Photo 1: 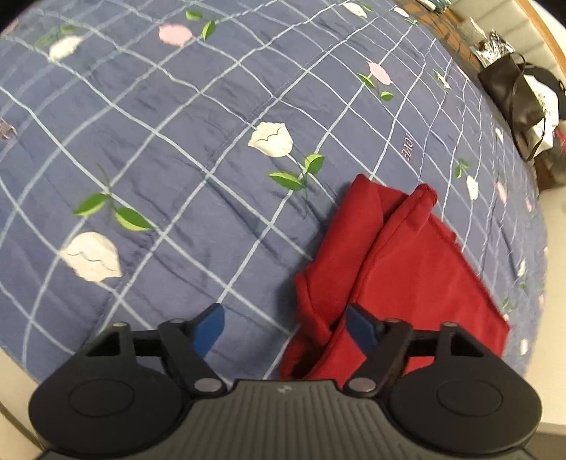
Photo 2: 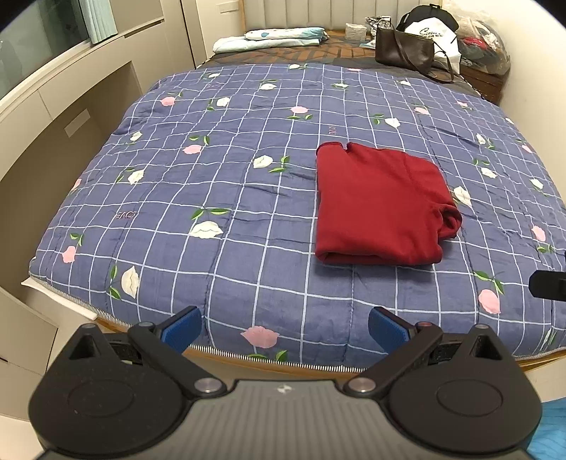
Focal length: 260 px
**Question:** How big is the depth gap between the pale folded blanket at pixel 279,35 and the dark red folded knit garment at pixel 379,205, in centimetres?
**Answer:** About 77.6 centimetres

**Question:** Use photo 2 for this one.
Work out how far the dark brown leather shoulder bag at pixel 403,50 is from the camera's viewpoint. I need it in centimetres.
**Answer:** About 91.3 centimetres

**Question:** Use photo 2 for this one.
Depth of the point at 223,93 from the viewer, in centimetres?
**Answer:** About 75.6 centimetres

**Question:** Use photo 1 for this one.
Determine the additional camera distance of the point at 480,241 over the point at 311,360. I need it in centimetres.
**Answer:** About 16.6 centimetres

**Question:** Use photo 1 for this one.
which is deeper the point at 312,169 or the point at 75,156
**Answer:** The point at 312,169

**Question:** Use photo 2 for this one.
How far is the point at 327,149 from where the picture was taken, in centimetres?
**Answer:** About 49.4 centimetres

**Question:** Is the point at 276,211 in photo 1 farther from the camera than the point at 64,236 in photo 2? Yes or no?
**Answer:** No

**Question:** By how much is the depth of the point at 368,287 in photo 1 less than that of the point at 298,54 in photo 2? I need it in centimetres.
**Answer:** 84.8 centimetres

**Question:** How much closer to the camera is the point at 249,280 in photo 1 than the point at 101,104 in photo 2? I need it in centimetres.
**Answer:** 108.4 centimetres

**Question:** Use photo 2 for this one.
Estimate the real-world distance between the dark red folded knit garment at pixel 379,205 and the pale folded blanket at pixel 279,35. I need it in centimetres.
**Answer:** About 141.0 centimetres

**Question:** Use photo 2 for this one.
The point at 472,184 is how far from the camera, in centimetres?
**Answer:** About 48.0 centimetres

